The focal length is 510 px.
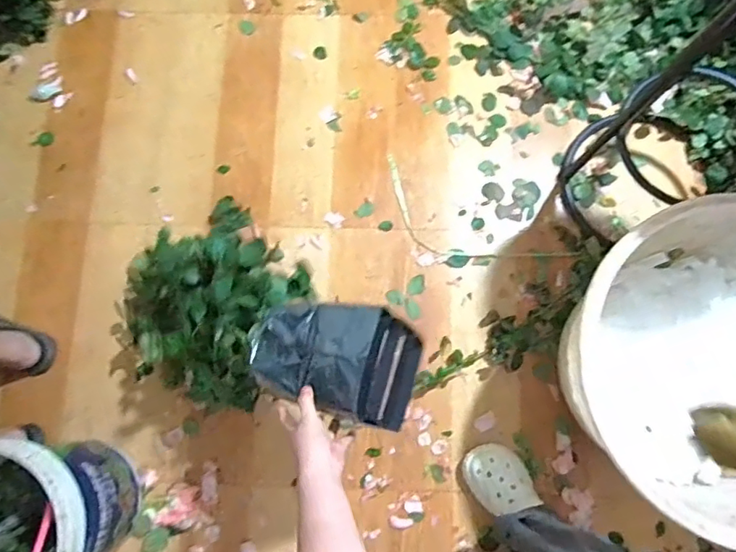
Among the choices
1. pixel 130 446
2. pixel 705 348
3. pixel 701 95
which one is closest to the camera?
pixel 705 348

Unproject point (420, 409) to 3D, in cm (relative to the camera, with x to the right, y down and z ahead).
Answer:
(12.1, 30.7, 118.4)

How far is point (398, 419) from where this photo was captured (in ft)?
2.622

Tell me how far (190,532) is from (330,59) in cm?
120.5

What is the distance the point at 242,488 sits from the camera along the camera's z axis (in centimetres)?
116.0

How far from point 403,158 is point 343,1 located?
49.0 centimetres

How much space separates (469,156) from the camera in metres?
1.321

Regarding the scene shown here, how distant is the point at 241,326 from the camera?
917 mm

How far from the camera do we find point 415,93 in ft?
4.373

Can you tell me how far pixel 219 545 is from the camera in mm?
1122

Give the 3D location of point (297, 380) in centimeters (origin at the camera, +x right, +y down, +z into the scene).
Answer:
(-10.4, 15.5, 76.0)

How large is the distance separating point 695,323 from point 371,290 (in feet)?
2.266

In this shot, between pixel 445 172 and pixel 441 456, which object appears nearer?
pixel 441 456

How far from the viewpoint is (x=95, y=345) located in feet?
3.834

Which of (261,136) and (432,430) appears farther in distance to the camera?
(261,136)

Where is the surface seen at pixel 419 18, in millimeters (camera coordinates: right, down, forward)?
(140, -704, 1406)

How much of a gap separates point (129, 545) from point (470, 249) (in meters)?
1.006

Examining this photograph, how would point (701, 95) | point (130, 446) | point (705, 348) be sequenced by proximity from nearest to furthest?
point (705, 348), point (130, 446), point (701, 95)

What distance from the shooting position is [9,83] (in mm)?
1430

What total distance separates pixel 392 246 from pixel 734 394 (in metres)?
0.786

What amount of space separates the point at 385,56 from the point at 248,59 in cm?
36.6

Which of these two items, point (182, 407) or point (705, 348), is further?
point (182, 407)

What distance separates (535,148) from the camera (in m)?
1.322
